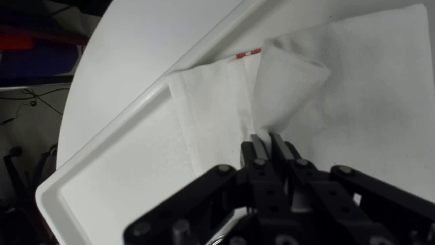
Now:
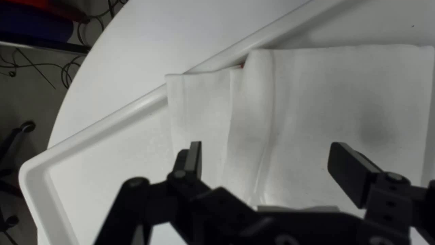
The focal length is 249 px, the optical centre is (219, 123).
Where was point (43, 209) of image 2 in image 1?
[62, 226]
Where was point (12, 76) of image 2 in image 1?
[33, 106]
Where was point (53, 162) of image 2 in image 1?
[63, 184]
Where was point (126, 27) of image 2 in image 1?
[100, 55]
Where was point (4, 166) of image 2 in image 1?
hidden
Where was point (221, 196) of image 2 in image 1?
on the gripper
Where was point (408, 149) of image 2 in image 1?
[354, 130]
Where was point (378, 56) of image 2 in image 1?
[313, 48]
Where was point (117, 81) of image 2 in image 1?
[101, 104]
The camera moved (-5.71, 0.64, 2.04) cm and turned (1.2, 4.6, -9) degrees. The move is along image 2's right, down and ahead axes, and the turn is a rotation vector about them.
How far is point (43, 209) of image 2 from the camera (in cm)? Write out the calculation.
In image 1: (62, 226)
Lens distortion: small
Without the rotation = (62, 226) rotated by (-1.2, -4.6, 9) degrees = (15, 209)
Parallax in x = 15 - 43 = -28 px
Pixels from centre = 15 - 219 = -204 px
Depth = (focal length * move right - pixels from centre * move ahead) / parallax = (249 * (-5.71) - (-204) * 2.04) / (-28) = (-1421.79 - (-416.16)) / (-28) = -1005.63 / (-28) = 35.9 cm
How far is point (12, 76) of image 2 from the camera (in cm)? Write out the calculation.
In image 1: (33, 106)
Lens distortion: small
Without the rotation = (33, 106) rotated by (-1.2, -4.6, 9) degrees = (5, 78)
Parallax in x = 5 - 12 = -7 px, too small to triangulate
Depth by eye ~ 154.0 cm
